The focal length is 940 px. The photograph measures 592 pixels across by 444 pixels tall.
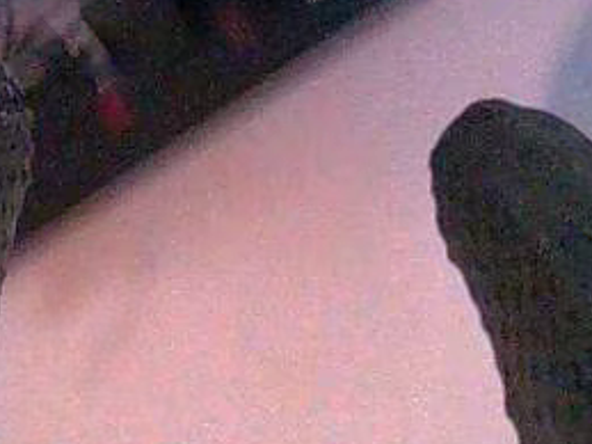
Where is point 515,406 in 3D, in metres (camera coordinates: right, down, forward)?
(0.021, 0.017, 0.096)

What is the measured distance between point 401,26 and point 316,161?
0.202ft

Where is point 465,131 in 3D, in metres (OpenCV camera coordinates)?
(0.018, -0.010, 0.103)

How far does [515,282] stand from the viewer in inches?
3.55

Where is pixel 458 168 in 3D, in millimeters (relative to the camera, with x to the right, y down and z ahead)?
(17, -6, 102)

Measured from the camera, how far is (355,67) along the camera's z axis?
1.066ft

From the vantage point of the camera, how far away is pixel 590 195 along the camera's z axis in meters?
0.084

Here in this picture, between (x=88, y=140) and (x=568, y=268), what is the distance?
283mm

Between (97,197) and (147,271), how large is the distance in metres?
0.057

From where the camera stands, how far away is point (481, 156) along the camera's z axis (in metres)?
0.098

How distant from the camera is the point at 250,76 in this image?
1.106ft

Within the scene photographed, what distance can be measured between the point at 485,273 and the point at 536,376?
13 millimetres

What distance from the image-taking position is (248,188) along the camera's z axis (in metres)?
0.312

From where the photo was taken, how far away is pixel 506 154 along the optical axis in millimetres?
95

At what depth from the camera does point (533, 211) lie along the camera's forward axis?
8.7 centimetres

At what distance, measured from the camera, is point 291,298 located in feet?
0.876

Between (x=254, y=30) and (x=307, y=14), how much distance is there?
0.064ft
